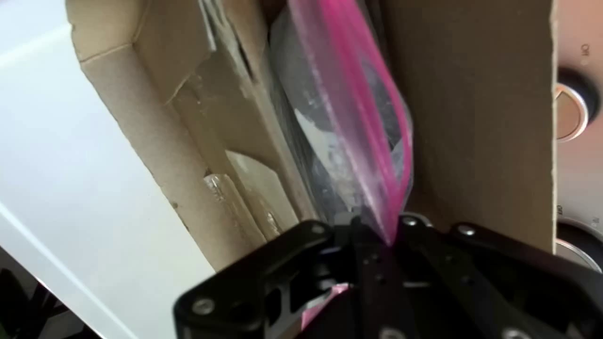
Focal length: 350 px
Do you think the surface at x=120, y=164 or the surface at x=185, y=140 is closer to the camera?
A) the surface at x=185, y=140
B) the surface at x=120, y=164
A)
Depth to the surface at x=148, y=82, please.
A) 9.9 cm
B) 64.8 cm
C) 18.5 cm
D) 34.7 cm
C)
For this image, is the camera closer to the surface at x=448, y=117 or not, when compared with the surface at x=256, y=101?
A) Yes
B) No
B)
